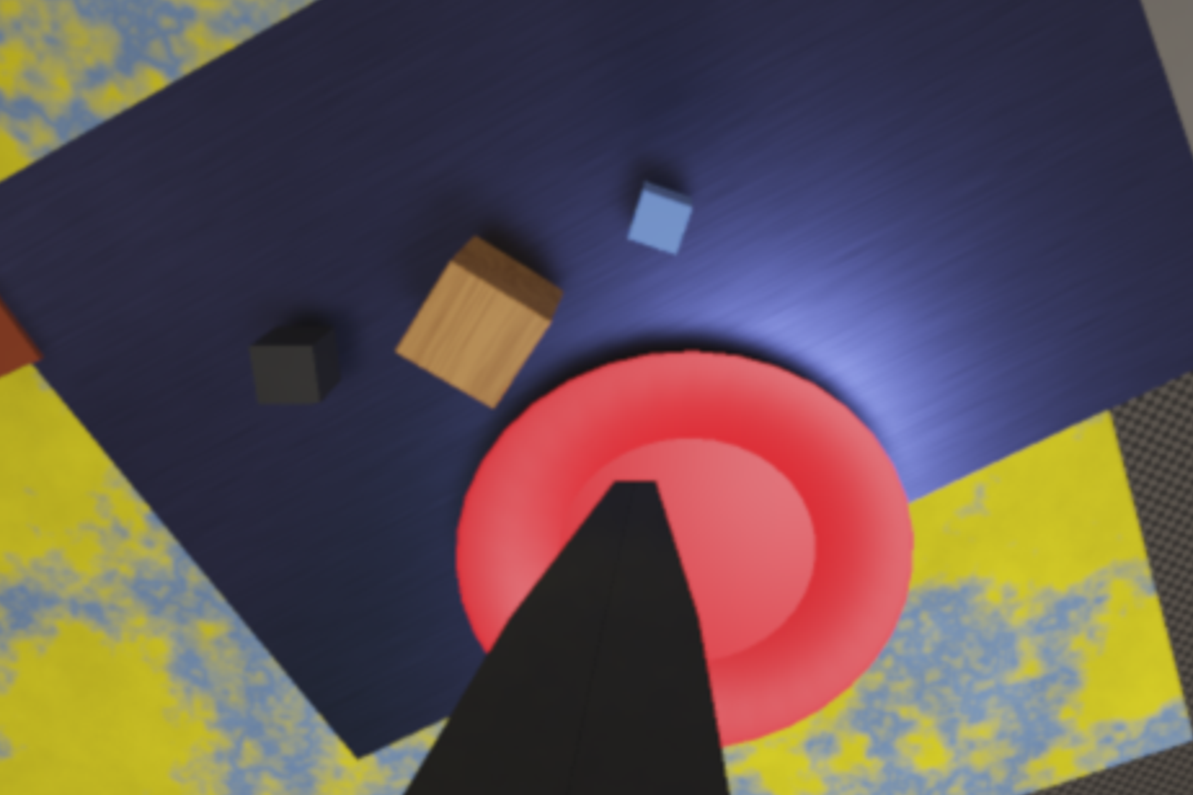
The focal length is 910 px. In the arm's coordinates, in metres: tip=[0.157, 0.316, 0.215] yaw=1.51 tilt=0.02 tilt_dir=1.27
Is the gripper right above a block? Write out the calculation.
Block: pixel (659, 218)
Going straight down, the gripper lands at: (662, 205)
Gap right in the picture ≈ -0.002 m
Gap up in the picture ≈ -0.006 m
Picture right, in the arm's axes = (cos(yaw), sin(yaw)) = (cos(1.51), sin(1.51)) = (0.061, 0.998)
Picture up, in the arm's axes = (-sin(yaw), cos(yaw)) = (-0.998, 0.061)
Move = gap right × picture right + gap up × picture up = -0.002 × (0.061, 0.998) + (-0.006) × (-0.998, 0.061) = (0.006, -0.002) m
Target = tip + move = (0.157, 0.316) + (0.006, -0.002) = (0.163, 0.314) m
Distance to move = √(0.006² + (-0.002)²) = 0.006 m
Lined up (within 0.02 m)? 0.006 < 0.02, so yes
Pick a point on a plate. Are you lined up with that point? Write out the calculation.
Plate: pixel (739, 509)
Going straight down, the gripper lands at: (662, 205)
Gap right in the picture ≈ 0.039 m
Gap up in the picture ≈ -0.163 m
Picture right, in the arm's axes = (cos(yaw), sin(yaw)) = (cos(1.51), sin(1.51)) = (0.061, 0.998)
Picture up, in the arm's axes = (-sin(yaw), cos(yaw)) = (-0.998, 0.061)
Move = gap right × picture right + gap up × picture up = 0.039 × (0.061, 0.998) + (-0.163) × (-0.998, 0.061) = (0.165, 0.029) m
Target = tip + move = (0.157, 0.316) + (0.165, 0.029) = (0.322, 0.345) m
Distance to move = √(0.165² + 0.029²) = 0.168 m
Lined up (within 0.02 m)? 0.168 ≥ 0.02, so no
